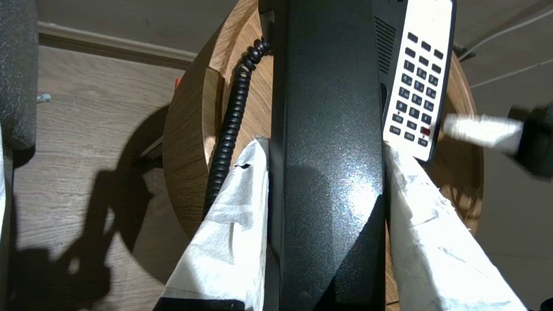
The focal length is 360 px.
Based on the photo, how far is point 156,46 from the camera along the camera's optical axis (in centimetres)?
79.4

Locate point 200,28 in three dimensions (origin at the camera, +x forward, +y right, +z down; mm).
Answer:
(724, -151, -255)

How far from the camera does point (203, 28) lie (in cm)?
72.4

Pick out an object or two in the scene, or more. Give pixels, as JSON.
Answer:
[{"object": "handset", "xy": [329, 104]}]

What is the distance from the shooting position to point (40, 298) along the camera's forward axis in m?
0.704

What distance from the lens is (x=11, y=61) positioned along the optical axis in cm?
37.5

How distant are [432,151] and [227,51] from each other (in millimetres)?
242

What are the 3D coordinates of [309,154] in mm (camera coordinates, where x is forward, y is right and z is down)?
(97, 9, 0)

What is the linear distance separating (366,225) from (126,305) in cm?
83.4

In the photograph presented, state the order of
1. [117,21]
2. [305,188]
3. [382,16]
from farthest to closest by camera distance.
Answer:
[117,21] > [382,16] > [305,188]

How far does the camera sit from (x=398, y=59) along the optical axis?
1.191ft

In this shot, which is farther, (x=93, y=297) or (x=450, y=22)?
(x=93, y=297)

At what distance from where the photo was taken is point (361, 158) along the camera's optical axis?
9.7 cm

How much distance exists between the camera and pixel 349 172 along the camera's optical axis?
9.6 centimetres

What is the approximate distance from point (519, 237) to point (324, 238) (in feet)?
3.565

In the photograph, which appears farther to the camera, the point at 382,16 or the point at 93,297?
the point at 93,297

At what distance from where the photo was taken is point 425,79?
380mm
